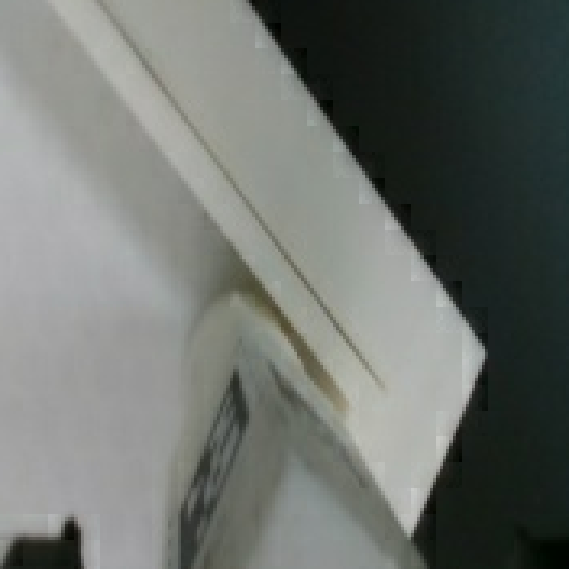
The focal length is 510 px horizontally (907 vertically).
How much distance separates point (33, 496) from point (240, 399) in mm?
94

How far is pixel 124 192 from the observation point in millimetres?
142

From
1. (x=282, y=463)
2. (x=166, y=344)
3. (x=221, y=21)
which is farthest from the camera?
(x=166, y=344)

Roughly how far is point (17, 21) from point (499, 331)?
15.6cm

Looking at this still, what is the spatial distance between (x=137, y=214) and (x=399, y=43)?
8.4cm

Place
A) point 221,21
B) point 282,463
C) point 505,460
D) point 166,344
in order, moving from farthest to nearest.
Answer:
point 505,460, point 166,344, point 221,21, point 282,463

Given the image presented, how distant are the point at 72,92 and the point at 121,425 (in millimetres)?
54

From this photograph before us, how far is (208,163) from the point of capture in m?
0.122

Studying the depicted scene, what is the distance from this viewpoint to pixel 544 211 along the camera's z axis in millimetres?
175

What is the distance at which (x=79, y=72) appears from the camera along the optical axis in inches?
5.39

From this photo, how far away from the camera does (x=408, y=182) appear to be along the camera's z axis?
0.163 m

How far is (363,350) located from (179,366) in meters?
0.054

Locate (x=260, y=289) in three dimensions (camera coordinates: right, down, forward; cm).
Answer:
(-0.7, 0.1, 15.2)

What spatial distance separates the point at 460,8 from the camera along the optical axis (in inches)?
6.38

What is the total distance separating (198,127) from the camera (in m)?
0.122

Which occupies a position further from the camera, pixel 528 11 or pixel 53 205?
pixel 528 11

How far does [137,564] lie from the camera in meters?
0.152

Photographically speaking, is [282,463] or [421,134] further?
[421,134]

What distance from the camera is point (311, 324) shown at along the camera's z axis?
0.432 ft

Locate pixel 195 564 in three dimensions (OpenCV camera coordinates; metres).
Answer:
(-0.014, 0.024, 0.078)

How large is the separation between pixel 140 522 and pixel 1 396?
0.044 metres

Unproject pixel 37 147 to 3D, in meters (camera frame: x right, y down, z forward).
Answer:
(-0.067, -0.021, 0.136)

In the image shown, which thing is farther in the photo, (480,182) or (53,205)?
(480,182)
